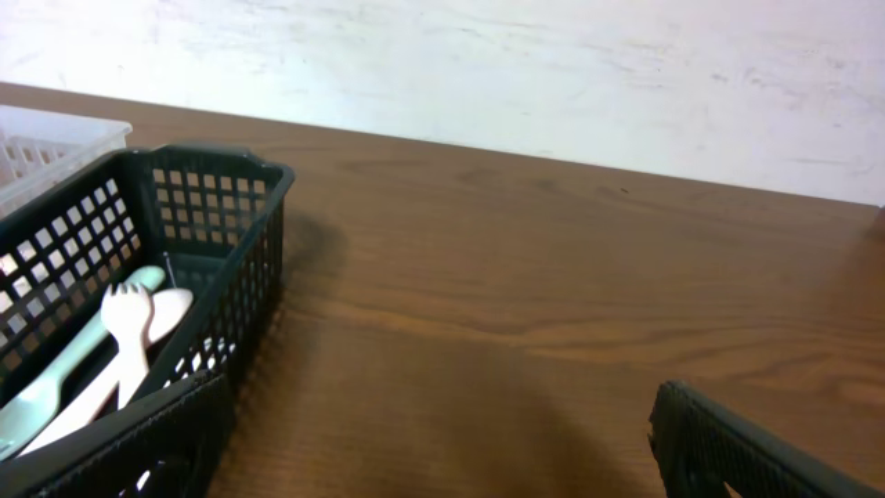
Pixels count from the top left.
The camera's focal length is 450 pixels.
Question: Tell me how to nudge the arm so it's aiming right at the white container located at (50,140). (Unit: millimetres)
Answer: left: 290 millimetres; up: 6 millimetres

Question: For the fingertips, which is closer: the black basket located at (173,206) or the fork located at (127,305)?
Answer: the fork

Question: Give me the side offset to the white spoon located at (173,299), measured from the fingertips. (Unit: millimetres)
Answer: left: 180 millimetres

Question: How far forward until the jaws are level with the white container in millimetres?
Answer: 259 millimetres

